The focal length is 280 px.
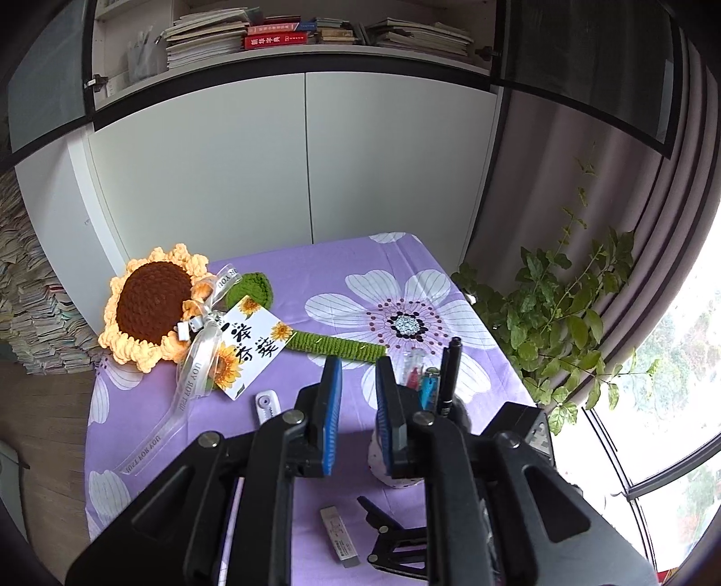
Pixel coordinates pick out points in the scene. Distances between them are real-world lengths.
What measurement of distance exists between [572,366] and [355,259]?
0.59 m

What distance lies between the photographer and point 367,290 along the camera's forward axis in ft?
1.38

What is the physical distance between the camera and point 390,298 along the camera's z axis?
1.339ft

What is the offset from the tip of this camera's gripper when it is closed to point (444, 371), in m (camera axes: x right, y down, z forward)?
(0.057, 0.018, 0.050)

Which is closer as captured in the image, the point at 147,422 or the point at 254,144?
the point at 147,422

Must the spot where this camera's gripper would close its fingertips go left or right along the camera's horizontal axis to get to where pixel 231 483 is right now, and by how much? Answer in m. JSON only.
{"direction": "left", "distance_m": 0.038}

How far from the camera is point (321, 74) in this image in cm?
44.6

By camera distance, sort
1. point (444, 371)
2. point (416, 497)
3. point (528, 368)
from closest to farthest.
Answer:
point (444, 371) < point (416, 497) < point (528, 368)

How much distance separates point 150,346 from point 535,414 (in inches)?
16.03

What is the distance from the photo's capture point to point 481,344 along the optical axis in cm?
35.2

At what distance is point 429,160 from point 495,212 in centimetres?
32.4

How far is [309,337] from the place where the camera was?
12.61 inches

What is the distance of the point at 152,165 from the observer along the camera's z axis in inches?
17.20

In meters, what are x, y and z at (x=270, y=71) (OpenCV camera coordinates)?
(-0.192, -0.468, 0.415)

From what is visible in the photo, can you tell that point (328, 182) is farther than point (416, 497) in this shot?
Yes

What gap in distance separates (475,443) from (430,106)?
0.73 m

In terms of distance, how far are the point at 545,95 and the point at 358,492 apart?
0.84m

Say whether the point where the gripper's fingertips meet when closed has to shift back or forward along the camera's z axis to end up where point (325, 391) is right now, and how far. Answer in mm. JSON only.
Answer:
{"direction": "back", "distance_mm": 36}

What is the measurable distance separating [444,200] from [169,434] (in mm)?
857

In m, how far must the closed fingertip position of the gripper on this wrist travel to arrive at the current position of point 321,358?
0.21

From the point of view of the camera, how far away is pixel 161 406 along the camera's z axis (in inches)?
10.09

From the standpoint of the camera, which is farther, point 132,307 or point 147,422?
point 132,307

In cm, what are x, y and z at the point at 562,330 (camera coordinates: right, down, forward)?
(50.3, 9.0, 56.1)

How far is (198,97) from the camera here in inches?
15.09

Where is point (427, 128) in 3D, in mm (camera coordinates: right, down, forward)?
(169, -427, 606)

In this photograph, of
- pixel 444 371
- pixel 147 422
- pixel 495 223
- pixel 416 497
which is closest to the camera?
pixel 444 371

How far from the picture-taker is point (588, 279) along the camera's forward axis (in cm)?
48.3
